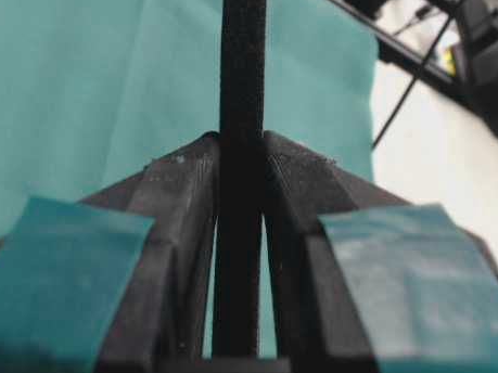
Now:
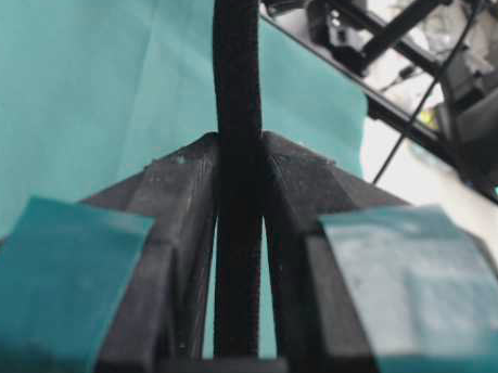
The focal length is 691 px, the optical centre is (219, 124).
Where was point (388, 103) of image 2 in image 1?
[401, 46]
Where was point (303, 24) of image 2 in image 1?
out of view
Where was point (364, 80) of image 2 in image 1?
[375, 23]
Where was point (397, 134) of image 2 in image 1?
[410, 78]
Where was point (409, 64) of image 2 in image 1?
[425, 3]
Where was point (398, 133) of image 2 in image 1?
[411, 76]
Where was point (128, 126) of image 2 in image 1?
[125, 80]
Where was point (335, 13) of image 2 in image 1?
out of view
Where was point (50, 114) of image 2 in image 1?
[42, 70]
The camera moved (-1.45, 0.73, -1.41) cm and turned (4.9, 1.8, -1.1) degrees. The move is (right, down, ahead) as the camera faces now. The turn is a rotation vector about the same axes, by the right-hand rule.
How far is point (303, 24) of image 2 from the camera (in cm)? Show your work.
Match in image 1: out of view, so can't triangulate
Estimated depth: about 76.7 cm
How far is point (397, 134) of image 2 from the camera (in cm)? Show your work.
Match in image 1: (410, 78)
Lens distortion: small
Corrected for the turn = (410, 78) rotated by (-4.9, -1.8, 1.1) degrees = (387, 141)
Parallax in x = 387 - 397 = -10 px
Pixels from centre = 387 - 219 = 168 px
Depth = (focal length * move right - pixels from centre * move ahead) / parallax = (691 * (-1.45) - 168 * (-1.41)) / (-10) = (-1001.95 - (-236.88)) / (-10) = -765.07 / (-10) = 76.5 cm
